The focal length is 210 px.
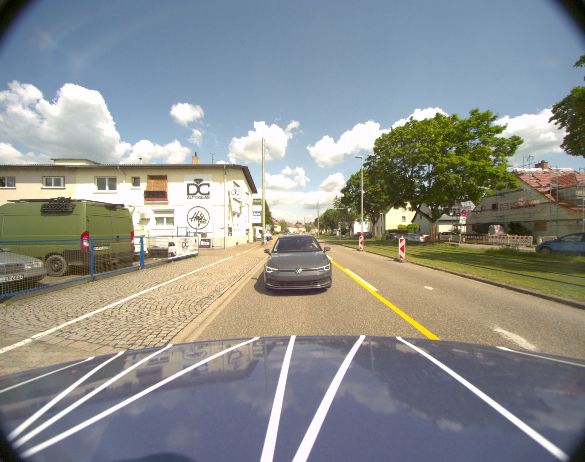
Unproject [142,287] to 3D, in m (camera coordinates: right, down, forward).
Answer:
(-4.41, 1.59, 5.98)

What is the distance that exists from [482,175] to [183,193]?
87.0 ft

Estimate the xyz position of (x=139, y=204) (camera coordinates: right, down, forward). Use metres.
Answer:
(-13.46, -2.50, 17.91)

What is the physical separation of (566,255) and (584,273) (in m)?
5.55

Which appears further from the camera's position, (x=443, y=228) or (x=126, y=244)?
(x=443, y=228)

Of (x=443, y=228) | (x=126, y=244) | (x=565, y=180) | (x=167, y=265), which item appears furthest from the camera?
(x=443, y=228)

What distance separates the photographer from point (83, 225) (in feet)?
21.8

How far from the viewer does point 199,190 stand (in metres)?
17.8

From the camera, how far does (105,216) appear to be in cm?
747

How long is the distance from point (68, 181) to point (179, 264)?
1716 centimetres

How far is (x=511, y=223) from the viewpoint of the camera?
1036 inches

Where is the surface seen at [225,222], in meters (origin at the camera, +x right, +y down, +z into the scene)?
(-5.90, -0.93, 17.82)

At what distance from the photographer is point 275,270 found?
15.8ft

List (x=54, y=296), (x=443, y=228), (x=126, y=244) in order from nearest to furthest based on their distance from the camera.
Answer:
(x=54, y=296), (x=126, y=244), (x=443, y=228)

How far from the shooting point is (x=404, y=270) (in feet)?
28.6

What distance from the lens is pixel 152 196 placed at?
17662 mm

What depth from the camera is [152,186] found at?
57.9 feet

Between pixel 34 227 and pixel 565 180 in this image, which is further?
pixel 565 180

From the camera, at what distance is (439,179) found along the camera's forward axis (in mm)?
19289

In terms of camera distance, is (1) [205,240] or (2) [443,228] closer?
(1) [205,240]

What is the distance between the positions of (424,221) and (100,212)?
53107 millimetres

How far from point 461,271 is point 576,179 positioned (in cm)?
3068

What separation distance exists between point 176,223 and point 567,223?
39.8 meters
